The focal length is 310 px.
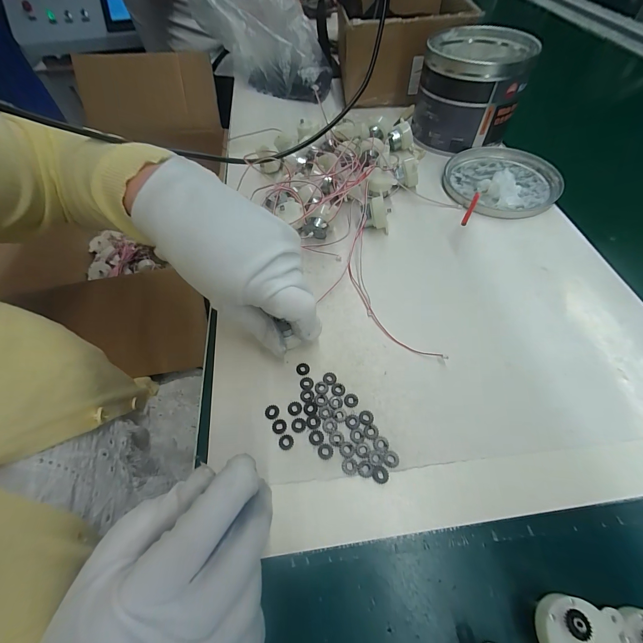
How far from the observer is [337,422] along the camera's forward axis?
224 millimetres

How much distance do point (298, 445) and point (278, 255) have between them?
0.134m

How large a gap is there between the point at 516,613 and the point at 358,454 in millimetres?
113

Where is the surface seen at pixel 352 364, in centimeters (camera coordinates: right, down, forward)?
(2.6, 3.6, 25.1)

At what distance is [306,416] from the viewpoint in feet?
0.743

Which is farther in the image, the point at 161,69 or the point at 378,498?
the point at 161,69

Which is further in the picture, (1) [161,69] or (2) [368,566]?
(1) [161,69]

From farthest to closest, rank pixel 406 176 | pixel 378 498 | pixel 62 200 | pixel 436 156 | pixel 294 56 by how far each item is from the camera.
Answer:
pixel 294 56 > pixel 436 156 > pixel 406 176 > pixel 62 200 > pixel 378 498

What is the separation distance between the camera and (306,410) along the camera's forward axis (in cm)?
22.9

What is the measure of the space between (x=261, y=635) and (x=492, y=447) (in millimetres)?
176

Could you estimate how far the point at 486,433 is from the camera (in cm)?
21.9

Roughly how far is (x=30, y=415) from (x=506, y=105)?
541 mm

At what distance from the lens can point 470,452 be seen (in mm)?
212

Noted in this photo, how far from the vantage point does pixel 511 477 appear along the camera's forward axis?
20.2 centimetres

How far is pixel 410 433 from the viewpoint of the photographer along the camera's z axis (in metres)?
0.220

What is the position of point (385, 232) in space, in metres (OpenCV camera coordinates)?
(0.070, -0.098, 0.336)

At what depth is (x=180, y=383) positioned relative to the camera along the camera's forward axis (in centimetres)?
40.0

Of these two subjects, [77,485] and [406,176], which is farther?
[406,176]

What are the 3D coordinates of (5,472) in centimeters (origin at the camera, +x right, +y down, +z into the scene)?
(-17.5, 8.4, 17.0)

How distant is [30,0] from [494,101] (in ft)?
5.463

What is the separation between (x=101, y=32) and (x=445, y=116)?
57.08 inches

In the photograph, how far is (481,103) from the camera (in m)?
0.364

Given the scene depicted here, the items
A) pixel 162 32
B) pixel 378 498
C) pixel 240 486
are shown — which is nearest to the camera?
pixel 240 486
